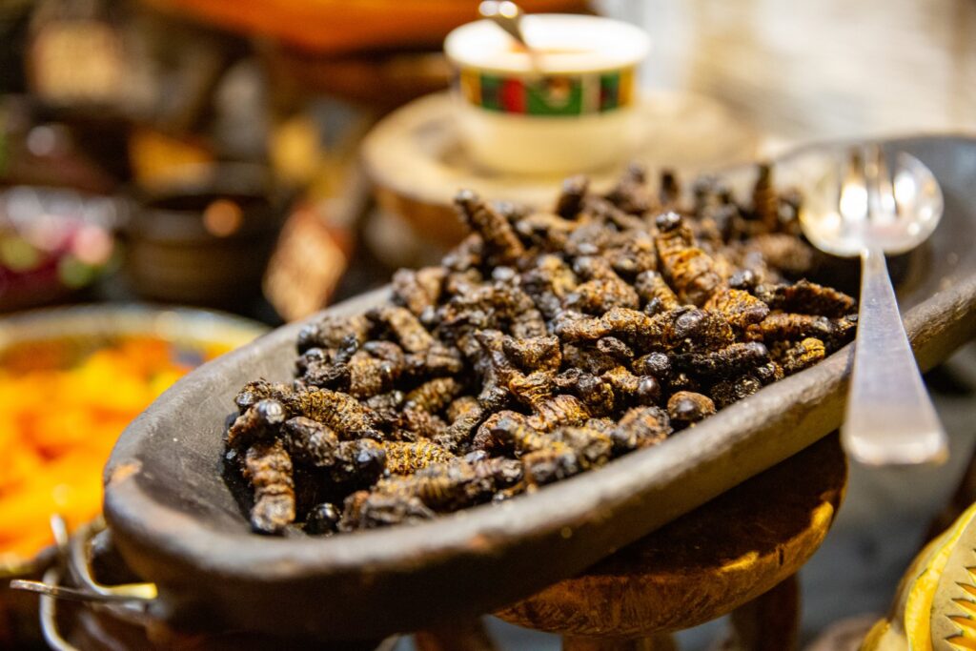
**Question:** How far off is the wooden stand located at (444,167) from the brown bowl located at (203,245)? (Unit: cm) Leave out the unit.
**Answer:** 26.0

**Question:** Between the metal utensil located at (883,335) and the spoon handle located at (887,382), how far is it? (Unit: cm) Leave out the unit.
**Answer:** 4.0

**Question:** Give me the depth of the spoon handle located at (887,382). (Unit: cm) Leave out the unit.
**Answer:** 52.7

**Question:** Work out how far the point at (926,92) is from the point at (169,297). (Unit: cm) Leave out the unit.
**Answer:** 62.3

